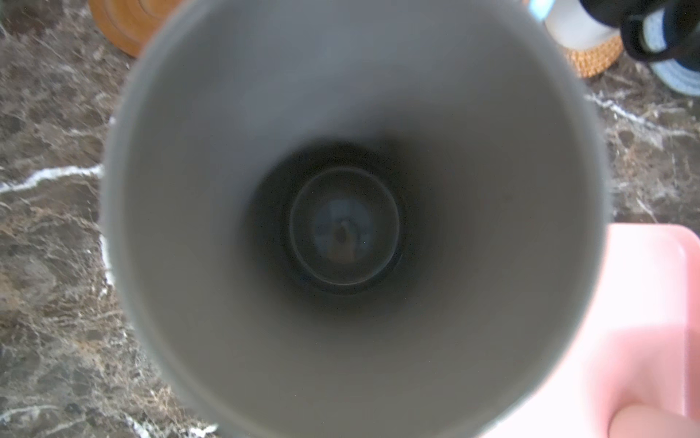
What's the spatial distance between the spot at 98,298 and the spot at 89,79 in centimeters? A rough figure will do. 17
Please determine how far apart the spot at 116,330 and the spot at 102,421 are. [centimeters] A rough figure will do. 7
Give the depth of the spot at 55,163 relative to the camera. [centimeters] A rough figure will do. 20
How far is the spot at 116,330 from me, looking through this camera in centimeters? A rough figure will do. 20
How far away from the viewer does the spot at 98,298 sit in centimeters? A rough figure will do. 20
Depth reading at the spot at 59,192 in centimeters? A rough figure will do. 20
